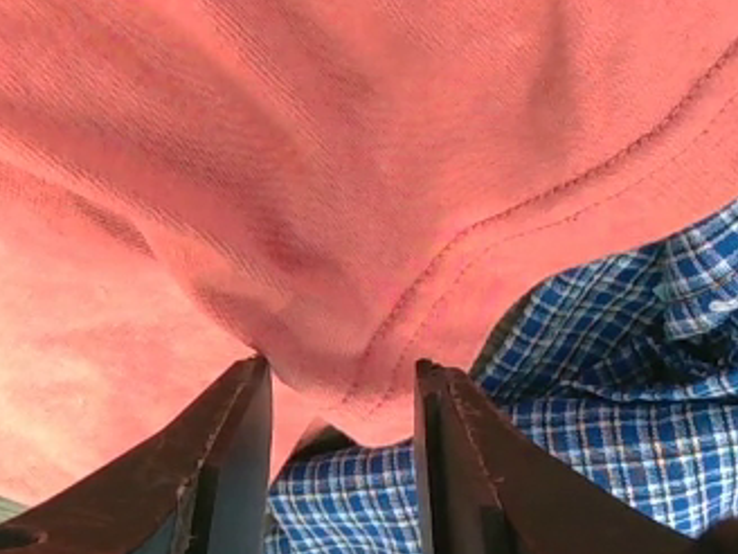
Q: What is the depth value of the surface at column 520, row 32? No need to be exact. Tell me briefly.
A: 14 centimetres from the camera.
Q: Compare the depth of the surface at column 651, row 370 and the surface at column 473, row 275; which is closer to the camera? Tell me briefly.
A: Pretty sure it's the surface at column 473, row 275.
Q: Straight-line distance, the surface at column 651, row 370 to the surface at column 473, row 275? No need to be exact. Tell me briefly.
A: I get 6 centimetres.
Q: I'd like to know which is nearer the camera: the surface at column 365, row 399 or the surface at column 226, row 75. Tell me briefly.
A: That would be the surface at column 226, row 75.
